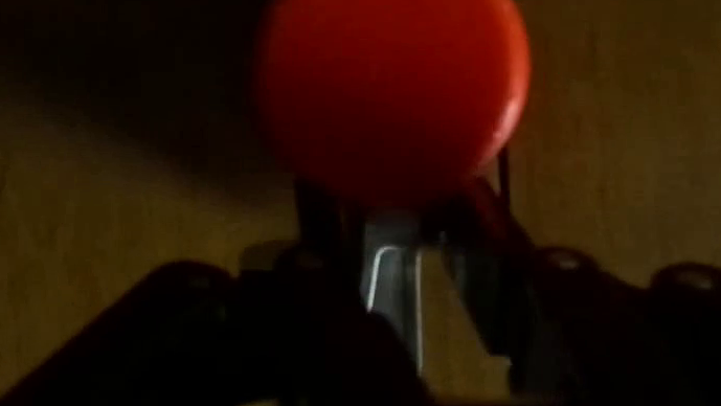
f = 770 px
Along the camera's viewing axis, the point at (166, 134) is 0.188 meters out.
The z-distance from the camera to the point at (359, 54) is 0.139 meters.
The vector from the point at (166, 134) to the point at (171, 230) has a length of 0.025 meters.
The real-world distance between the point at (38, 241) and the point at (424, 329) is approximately 0.103 meters.
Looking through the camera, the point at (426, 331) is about 0.187 meters away.
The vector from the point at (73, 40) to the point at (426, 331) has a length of 0.114 meters.
